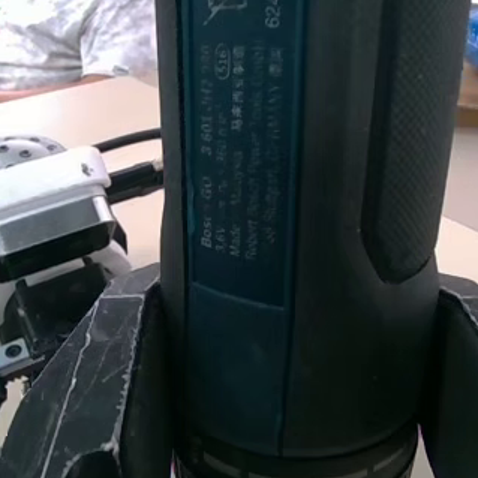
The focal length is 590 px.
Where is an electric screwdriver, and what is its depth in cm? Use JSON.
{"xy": [312, 33], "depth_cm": 5.8}
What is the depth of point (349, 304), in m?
0.07
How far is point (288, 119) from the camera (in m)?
0.06
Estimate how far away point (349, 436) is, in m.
0.07
